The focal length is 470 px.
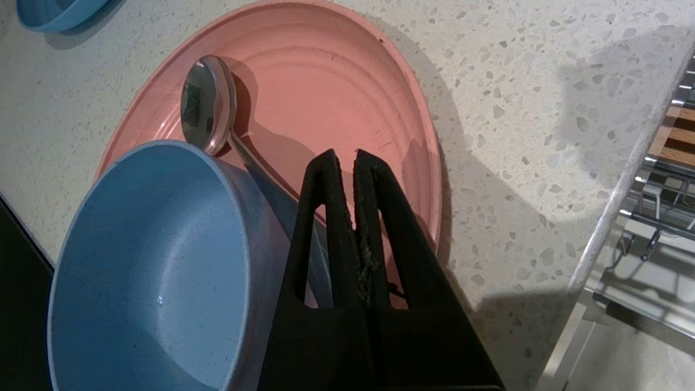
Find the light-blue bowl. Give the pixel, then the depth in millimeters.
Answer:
[156, 279], 219 millimeters

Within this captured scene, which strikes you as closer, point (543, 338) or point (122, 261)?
point (543, 338)

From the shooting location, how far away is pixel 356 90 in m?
0.205

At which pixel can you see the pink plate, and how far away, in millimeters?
(322, 78), 218 millimeters

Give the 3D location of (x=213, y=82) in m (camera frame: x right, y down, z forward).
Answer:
(-0.067, -0.056, 0.227)

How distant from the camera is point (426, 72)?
19.9 centimetres

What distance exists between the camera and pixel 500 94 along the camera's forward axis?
18.0cm

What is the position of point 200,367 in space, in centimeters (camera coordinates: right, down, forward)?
(-6.4, 7.5, 20.0)

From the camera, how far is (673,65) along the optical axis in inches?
5.89

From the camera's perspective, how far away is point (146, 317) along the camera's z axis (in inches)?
8.41

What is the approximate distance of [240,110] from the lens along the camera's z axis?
0.242 meters

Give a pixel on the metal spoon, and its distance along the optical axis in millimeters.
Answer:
(207, 103), 225 millimeters

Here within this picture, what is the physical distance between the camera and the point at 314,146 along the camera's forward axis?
0.212 m

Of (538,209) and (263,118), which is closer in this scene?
(538,209)

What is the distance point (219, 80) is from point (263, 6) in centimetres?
4.3

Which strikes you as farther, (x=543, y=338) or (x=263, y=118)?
(x=263, y=118)

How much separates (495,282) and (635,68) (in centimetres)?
8.2

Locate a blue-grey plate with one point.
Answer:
(49,6)

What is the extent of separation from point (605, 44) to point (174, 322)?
0.674 ft

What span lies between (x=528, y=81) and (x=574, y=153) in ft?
0.107

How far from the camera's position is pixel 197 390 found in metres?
0.195
